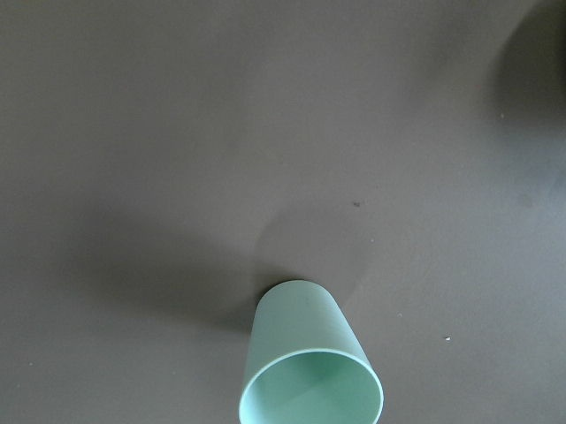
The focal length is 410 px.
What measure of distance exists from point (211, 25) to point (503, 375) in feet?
1.09

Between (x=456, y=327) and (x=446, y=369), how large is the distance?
1.59 inches

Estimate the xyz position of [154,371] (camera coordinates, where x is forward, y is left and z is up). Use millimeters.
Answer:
(300, 95, -118)

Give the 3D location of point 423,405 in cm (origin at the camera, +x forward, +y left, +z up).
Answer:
(33.2, -11.3, -15.9)

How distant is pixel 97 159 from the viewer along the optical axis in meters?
0.24

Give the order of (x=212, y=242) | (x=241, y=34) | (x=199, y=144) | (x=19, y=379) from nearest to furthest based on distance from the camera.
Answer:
(x=241, y=34) < (x=199, y=144) < (x=212, y=242) < (x=19, y=379)

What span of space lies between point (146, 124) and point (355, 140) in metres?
0.12

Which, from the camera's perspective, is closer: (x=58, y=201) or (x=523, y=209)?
(x=58, y=201)

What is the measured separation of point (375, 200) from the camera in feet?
0.86

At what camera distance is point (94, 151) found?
0.779 ft

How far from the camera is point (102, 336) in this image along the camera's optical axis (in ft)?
0.94

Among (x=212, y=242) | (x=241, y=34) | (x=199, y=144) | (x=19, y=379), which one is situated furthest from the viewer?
(x=19, y=379)

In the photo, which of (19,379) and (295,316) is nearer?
(295,316)

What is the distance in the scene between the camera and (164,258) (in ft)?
0.87

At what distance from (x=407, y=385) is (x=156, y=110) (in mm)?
274

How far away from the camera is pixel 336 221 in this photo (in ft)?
0.87

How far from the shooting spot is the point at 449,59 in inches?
9.16

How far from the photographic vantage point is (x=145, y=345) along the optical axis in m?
0.29

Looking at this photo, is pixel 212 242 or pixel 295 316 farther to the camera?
pixel 212 242

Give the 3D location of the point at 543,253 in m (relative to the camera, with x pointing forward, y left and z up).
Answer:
(0.286, -0.181, -0.030)

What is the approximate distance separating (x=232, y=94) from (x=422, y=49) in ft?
0.36

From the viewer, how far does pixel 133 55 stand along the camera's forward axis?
22.0 cm
